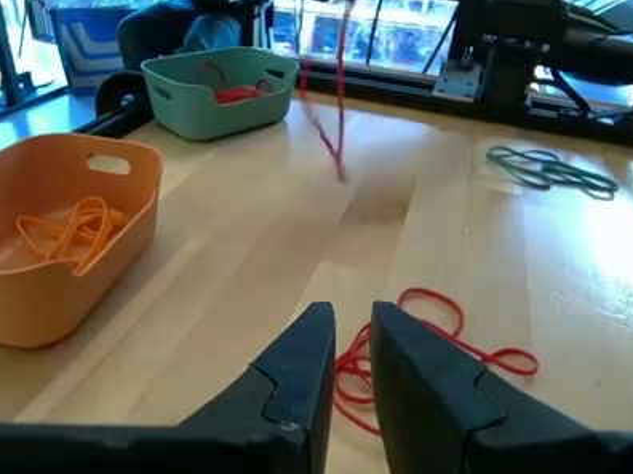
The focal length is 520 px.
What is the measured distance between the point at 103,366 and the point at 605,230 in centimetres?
38.9

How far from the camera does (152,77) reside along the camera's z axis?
49.5cm

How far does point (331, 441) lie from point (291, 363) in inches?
6.93

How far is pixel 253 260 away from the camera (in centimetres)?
34.8

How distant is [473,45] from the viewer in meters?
0.743

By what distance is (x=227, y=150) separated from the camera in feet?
1.625

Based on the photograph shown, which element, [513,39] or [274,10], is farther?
[274,10]

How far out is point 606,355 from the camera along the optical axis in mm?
302

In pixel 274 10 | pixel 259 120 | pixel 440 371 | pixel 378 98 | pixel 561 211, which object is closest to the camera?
pixel 440 371

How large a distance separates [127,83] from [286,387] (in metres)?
0.543

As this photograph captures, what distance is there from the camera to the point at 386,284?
0.339m

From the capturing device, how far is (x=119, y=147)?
34.6 centimetres

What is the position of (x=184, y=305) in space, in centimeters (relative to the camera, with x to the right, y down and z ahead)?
(-7.8, 4.1, 30.4)

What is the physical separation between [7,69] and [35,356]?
9.114 feet

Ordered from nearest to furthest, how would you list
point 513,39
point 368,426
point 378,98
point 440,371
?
point 440,371 → point 368,426 → point 513,39 → point 378,98

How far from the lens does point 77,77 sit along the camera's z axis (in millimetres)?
2796

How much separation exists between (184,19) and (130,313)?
2.333m

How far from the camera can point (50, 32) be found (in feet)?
9.637

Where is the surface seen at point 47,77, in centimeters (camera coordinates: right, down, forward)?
(-152.6, -90.5, 286.1)

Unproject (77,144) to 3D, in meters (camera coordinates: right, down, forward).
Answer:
(-0.164, -0.064, 0.348)

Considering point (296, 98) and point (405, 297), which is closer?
point (405, 297)

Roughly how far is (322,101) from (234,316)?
15.78 inches

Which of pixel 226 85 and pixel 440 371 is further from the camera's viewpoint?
pixel 226 85
